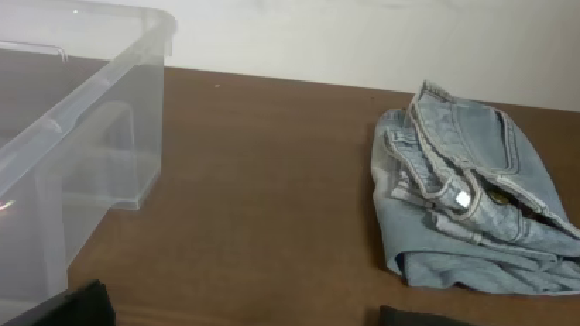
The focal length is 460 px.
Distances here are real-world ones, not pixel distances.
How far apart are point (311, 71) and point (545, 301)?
15.86 inches

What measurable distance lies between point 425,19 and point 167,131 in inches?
13.57

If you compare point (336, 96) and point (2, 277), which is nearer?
point (2, 277)

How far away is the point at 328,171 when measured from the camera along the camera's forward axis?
1.449ft

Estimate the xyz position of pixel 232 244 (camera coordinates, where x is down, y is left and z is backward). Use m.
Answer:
(0.061, 0.042, -0.351)

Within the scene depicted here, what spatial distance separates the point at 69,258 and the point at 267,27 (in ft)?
1.25

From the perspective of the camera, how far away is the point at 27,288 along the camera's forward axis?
0.842 ft

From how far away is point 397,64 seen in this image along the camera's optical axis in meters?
0.60

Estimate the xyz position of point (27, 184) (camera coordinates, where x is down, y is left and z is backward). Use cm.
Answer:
(1.0, 12.4, -22.9)

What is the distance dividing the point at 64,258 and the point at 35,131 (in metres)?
0.11

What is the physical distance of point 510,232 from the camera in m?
0.34

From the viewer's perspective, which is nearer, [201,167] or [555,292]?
[555,292]

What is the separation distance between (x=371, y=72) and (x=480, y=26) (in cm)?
15.2

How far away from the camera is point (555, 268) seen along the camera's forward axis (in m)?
0.34

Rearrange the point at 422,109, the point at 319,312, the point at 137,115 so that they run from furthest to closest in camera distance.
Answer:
the point at 422,109 → the point at 137,115 → the point at 319,312

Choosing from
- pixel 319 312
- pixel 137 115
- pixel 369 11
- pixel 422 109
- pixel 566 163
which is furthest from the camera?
pixel 369 11

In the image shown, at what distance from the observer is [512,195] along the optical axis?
0.36 meters

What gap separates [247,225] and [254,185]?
0.05 m

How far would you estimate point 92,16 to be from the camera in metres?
0.37

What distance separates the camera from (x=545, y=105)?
2.003ft

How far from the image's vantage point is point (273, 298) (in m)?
0.31

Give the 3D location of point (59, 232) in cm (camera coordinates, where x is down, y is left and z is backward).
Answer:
(3.9, 13.0, -27.3)

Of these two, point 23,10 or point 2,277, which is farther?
point 23,10
